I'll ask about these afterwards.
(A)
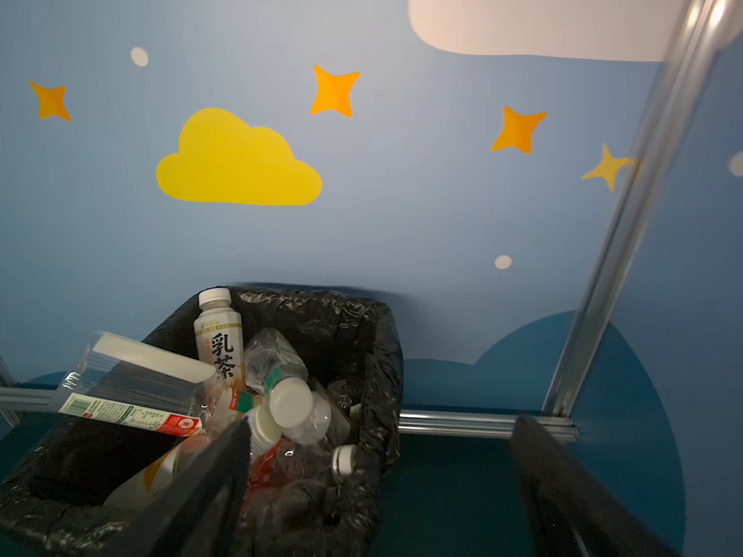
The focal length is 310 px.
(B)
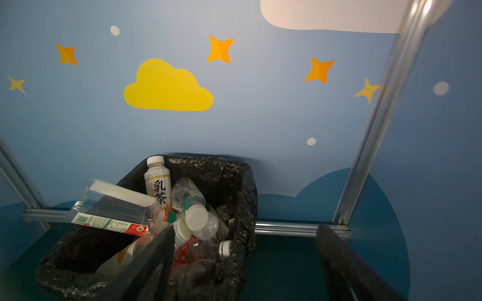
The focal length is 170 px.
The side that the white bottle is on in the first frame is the left.
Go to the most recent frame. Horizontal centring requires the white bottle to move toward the right.
